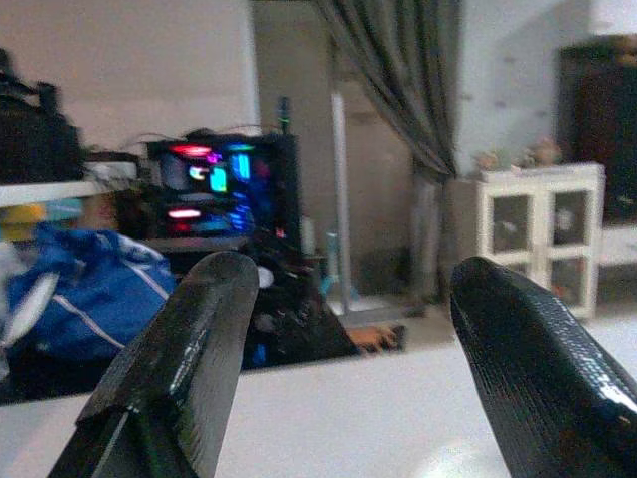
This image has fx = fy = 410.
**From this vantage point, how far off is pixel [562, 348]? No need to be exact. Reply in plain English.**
Pixel [562, 348] lies at roughly 0.06 m from the camera.

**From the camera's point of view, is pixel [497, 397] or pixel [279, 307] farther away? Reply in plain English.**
Out of pixel [279, 307] and pixel [497, 397], the one further from the camera is pixel [279, 307].

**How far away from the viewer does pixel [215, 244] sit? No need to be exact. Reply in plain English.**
Pixel [215, 244] lies at roughly 0.95 m from the camera.

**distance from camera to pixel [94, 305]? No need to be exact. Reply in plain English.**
From where the picture was taken, pixel [94, 305] is about 0.67 m away.

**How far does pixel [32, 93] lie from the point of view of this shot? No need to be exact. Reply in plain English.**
By my estimate, pixel [32, 93] is 0.90 m from the camera.

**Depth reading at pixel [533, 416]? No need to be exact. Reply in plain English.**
The camera is separated from pixel [533, 416] by 0.06 m.

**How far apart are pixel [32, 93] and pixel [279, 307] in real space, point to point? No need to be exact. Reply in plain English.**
The straight-line distance between pixel [32, 93] and pixel [279, 307] is 0.73 m.

